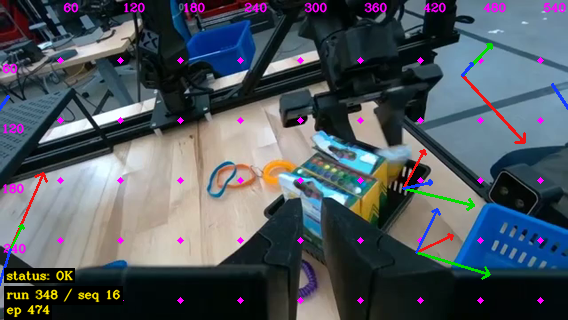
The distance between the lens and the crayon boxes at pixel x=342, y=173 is 10.2 inches.
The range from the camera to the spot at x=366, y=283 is 2.5 inches.
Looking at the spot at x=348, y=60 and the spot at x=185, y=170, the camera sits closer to the spot at x=348, y=60.
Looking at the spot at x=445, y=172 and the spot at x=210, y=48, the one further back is the spot at x=210, y=48.
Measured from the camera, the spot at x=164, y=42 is 19.5 inches away.
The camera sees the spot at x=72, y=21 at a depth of 99.7 inches.
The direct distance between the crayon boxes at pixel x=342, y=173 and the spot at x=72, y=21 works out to 128.2 inches.
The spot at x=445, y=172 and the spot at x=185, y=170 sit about 15.3 inches from each other.
